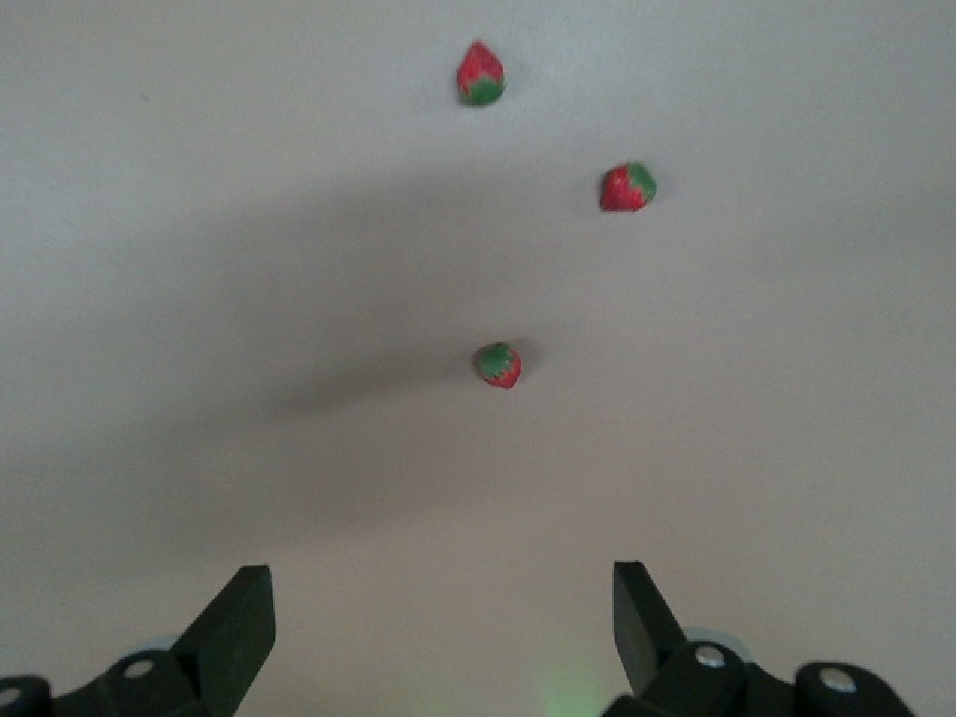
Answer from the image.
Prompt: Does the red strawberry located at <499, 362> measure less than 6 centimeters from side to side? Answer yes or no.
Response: yes

